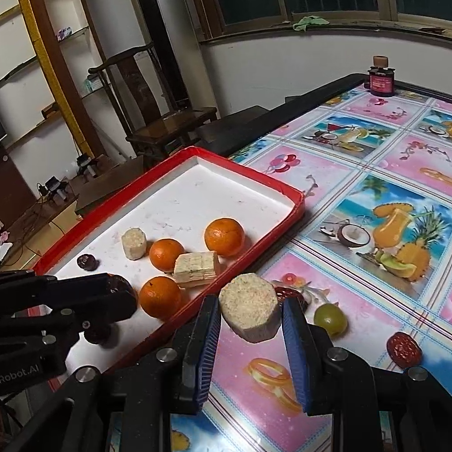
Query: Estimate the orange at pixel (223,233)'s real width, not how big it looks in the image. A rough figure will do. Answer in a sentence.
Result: To fit around the orange at pixel (223,233), the fingers should spread 4 centimetres.
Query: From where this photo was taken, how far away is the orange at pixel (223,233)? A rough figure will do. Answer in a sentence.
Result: The distance from the camera to the orange at pixel (223,233) comes out to 24 centimetres.
